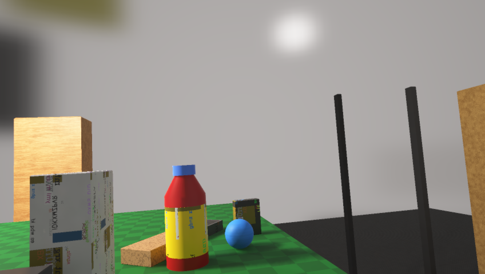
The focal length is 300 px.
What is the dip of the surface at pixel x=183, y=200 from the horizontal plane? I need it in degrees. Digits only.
89
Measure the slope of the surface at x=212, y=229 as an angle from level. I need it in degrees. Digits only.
90
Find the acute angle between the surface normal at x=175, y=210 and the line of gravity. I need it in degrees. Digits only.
90
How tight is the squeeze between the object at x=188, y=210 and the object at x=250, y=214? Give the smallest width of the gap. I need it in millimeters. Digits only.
106
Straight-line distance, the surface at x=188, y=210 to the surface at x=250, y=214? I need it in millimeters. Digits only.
176
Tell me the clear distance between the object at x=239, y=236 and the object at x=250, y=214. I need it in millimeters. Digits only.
43
